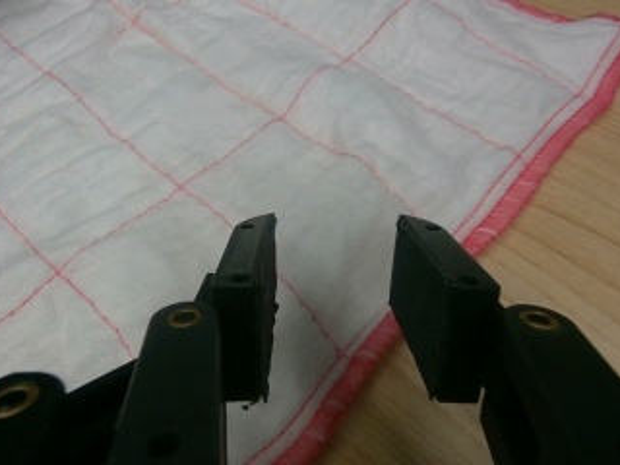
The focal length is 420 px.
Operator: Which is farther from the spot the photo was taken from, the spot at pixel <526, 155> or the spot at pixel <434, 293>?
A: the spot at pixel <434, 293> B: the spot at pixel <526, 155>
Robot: B: the spot at pixel <526, 155>
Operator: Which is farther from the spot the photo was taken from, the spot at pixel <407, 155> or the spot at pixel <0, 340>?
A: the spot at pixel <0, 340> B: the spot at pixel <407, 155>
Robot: B: the spot at pixel <407, 155>
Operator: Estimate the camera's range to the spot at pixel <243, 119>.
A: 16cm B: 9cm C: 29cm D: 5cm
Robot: A: 16cm
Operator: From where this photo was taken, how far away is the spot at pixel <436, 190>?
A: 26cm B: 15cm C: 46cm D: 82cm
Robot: B: 15cm
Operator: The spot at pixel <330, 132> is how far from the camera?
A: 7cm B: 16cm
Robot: B: 16cm
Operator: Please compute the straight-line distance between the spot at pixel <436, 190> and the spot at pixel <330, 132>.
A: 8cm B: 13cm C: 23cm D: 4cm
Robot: D: 4cm
